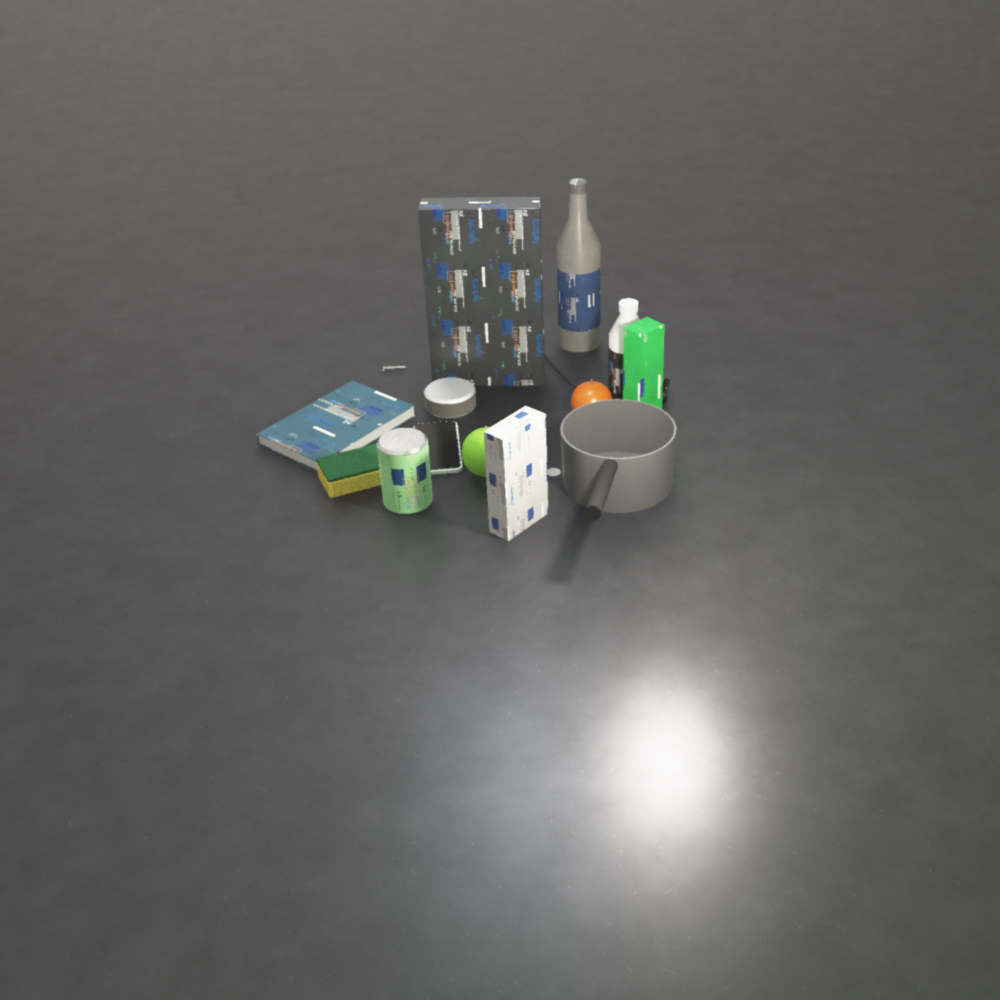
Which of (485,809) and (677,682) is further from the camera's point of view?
(677,682)

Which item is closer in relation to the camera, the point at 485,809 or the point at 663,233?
the point at 485,809

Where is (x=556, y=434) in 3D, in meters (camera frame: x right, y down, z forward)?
(0.091, -0.105, 2.071)

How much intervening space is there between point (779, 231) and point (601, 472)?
1148 millimetres

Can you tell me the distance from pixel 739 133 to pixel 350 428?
1629mm

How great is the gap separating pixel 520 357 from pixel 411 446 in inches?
15.71

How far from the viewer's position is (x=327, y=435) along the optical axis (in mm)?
2063

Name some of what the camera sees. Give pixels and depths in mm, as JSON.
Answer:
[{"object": "bottle", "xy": [578, 276], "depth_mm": 2217}, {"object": "can", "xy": [450, 398], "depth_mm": 2111}]

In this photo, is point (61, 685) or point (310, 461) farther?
point (310, 461)

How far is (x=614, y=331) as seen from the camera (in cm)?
205.0

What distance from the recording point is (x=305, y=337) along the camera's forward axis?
2395mm

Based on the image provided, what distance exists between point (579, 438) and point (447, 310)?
0.34m

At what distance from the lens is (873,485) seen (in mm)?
1912

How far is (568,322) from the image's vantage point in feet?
7.46

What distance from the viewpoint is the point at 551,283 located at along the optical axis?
8.340 feet

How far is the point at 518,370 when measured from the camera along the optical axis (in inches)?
86.25

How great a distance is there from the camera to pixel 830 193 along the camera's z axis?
2.87 m

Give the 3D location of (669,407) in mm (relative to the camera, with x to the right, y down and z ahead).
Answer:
(279, -152, 2125)
